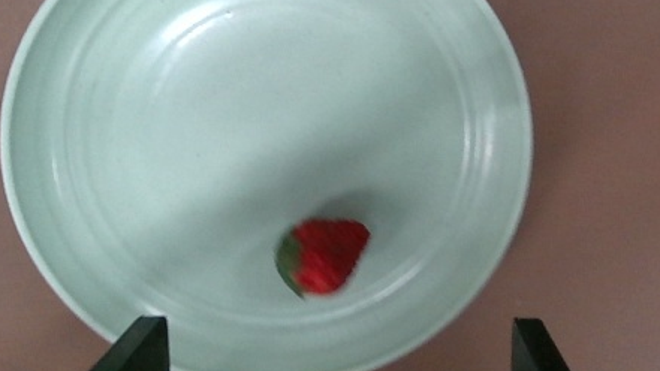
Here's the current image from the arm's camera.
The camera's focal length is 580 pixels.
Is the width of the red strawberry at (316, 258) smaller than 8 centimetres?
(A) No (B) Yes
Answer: (B)
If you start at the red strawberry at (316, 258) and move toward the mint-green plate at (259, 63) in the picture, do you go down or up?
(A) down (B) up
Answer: (B)
